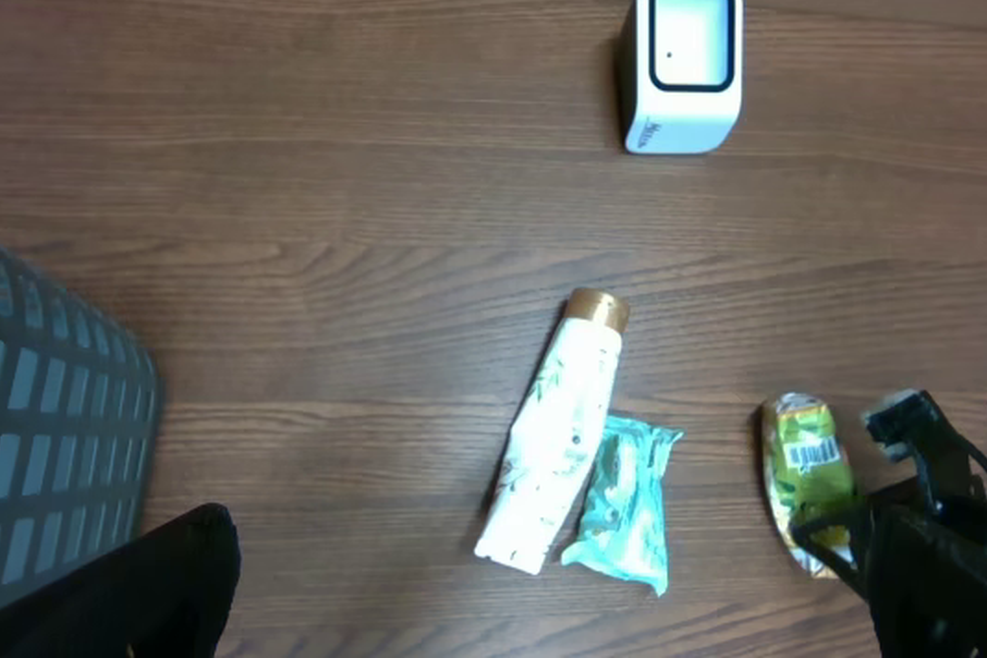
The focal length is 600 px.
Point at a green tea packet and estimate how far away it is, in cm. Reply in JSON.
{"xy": [620, 548], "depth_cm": 42.5}
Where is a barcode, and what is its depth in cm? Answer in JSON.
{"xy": [817, 453], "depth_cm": 44.1}
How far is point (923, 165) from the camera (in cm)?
57.5
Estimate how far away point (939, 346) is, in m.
0.54
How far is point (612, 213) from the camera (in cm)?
51.5
